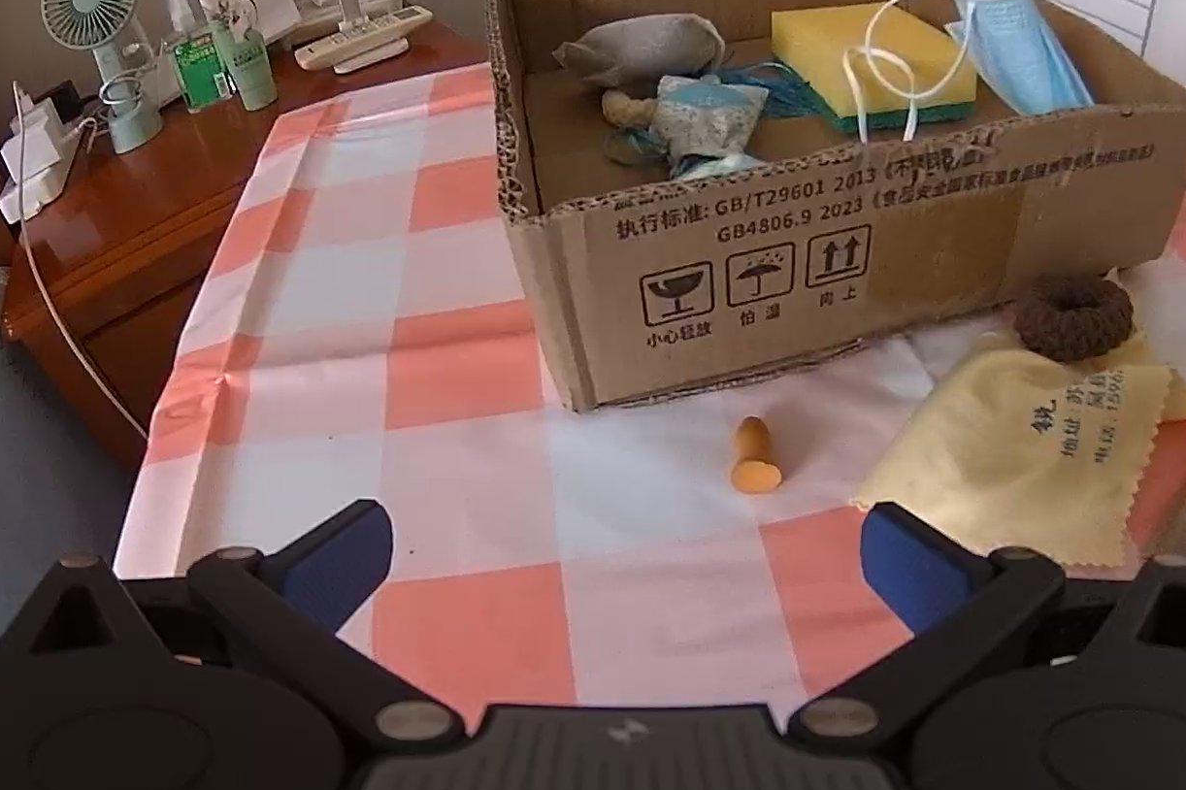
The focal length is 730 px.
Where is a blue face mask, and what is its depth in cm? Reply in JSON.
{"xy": [1019, 49], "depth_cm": 20.5}
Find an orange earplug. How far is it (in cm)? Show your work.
Pixel: (757, 457)
Endpoints: (756, 416), (756, 494)
Apparent size = 494 - 416 = 78 px
Real size: about 2.3 cm
Distance from the camera = focal length * real size / apparent size = 730 * 2.3 / 78 = 21.5 cm
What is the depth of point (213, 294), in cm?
29.6
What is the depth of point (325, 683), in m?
0.064
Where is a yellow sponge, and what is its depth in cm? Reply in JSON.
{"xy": [840, 49], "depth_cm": 29.2}
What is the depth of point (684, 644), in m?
0.172
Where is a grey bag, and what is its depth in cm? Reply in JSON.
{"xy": [645, 49], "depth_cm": 30.2}
